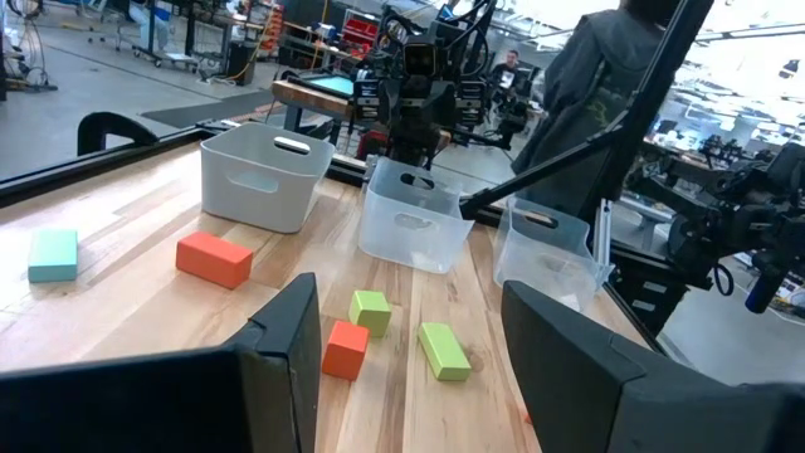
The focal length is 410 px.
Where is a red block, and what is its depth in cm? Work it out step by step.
Pixel: (210, 258)
Opposite edges: (178, 245), (250, 273)
Span in the image = sqrt((250 - 178)**2 + (273 - 245)**2) = 77 px
Actual span ~ 6.8 cm
Distance = focal length * actual span / span in the image = 410 * 6.8 / 77 = 36.2 cm
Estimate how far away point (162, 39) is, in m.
4.30
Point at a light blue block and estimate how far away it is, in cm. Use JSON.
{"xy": [54, 244], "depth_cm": 33.3}
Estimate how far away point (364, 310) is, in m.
0.36
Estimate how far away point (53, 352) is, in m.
0.27
